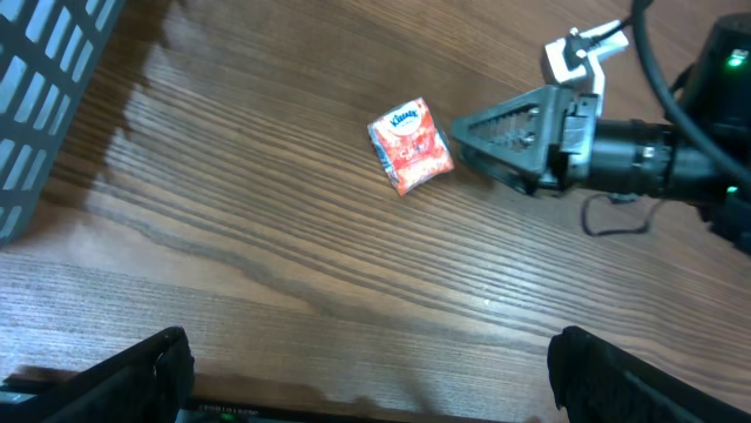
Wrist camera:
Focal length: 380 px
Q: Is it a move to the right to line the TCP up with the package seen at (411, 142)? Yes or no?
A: Yes.
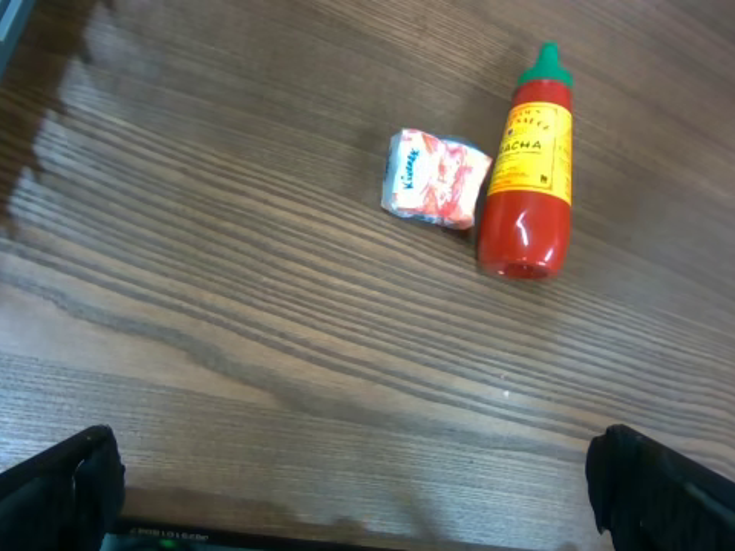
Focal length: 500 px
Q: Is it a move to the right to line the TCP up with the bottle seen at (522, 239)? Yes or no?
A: Yes.
